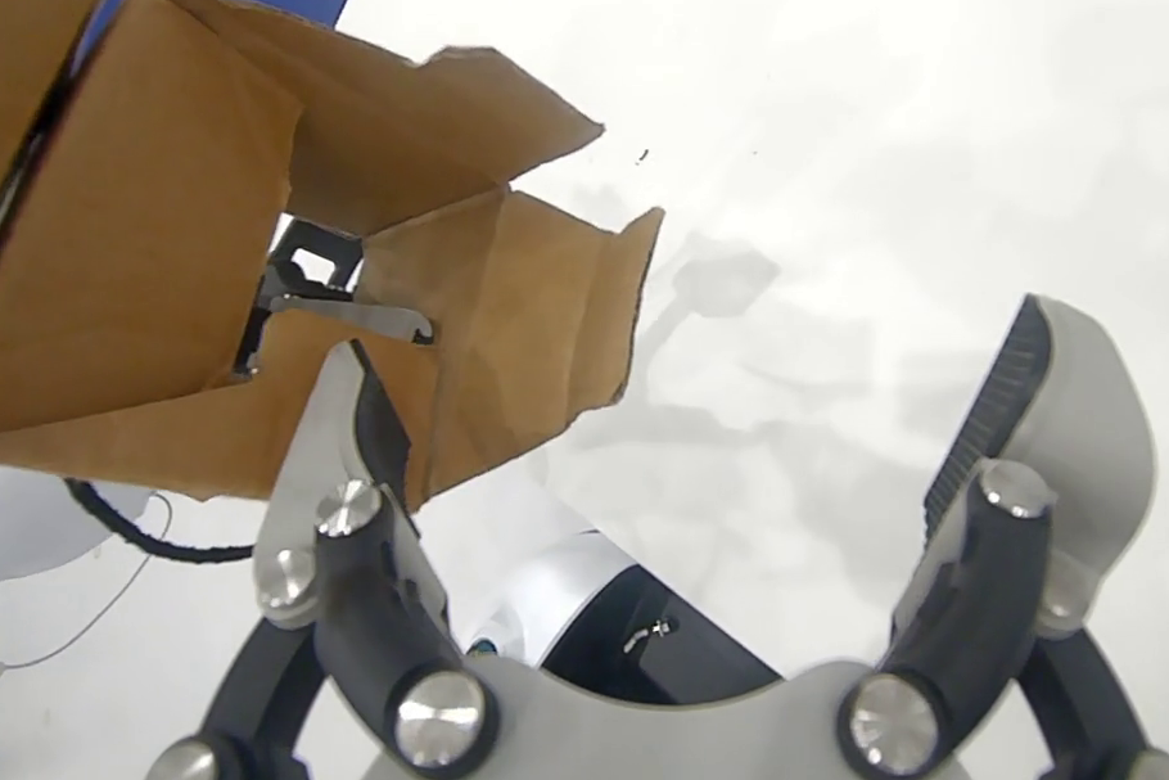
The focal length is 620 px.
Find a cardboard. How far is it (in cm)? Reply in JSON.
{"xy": [45, 246], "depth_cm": 8.5}
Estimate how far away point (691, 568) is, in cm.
30.7
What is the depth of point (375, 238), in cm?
18.2
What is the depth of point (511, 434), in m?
0.134
